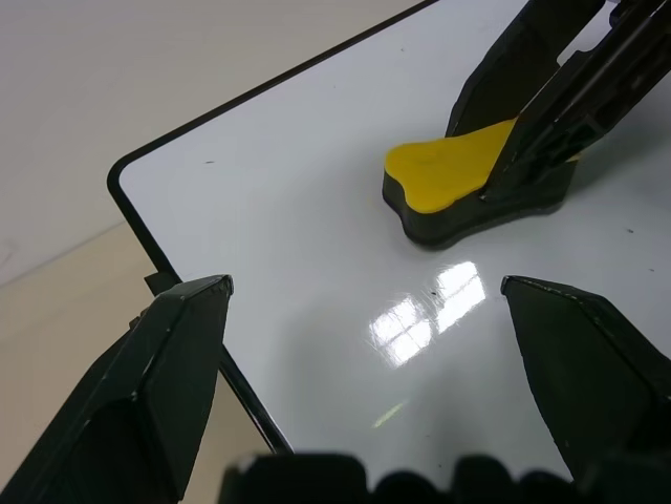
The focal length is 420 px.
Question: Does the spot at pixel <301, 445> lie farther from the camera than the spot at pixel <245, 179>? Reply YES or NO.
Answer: NO

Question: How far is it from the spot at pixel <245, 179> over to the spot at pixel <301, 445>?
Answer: 0.108 metres

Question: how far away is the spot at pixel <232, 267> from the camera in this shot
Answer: 0.154 metres

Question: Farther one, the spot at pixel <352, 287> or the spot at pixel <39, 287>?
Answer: the spot at pixel <39, 287>

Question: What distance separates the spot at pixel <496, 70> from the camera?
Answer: 0.144 metres

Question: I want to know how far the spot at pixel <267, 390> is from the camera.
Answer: 0.129 metres

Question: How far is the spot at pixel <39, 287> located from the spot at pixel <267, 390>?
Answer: 0.272 metres

